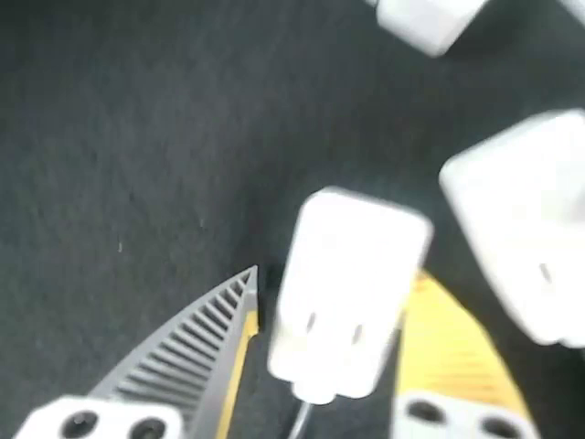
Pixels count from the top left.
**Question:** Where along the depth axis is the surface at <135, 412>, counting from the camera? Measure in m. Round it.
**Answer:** 0.07

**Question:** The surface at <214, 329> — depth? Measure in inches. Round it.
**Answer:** 4

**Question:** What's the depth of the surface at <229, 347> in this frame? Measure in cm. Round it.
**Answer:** 10

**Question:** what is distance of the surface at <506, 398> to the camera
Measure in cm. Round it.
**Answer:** 8

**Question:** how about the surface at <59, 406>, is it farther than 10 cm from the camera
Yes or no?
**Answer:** No.

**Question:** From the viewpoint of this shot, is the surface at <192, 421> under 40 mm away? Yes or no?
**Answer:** No.

